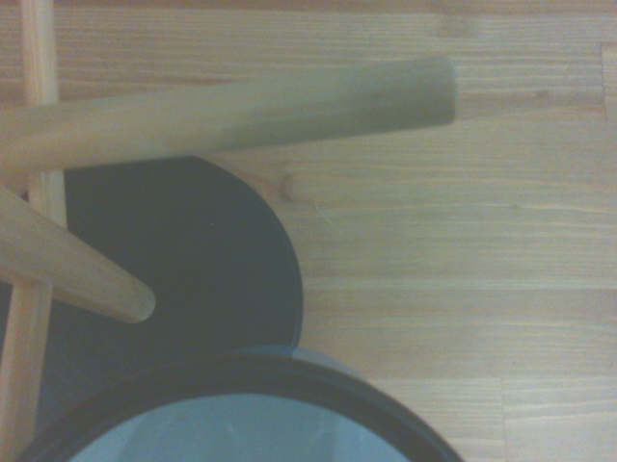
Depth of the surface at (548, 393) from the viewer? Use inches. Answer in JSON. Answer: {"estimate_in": 12.0}
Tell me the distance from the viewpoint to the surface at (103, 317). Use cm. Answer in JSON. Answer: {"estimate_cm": 28.7}
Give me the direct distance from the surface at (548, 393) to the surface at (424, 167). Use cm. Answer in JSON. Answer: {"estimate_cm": 13.4}
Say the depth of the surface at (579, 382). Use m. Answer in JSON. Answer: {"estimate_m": 0.306}
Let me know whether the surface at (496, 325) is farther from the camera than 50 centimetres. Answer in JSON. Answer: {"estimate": false}
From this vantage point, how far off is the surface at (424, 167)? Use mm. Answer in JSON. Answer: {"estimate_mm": 313}
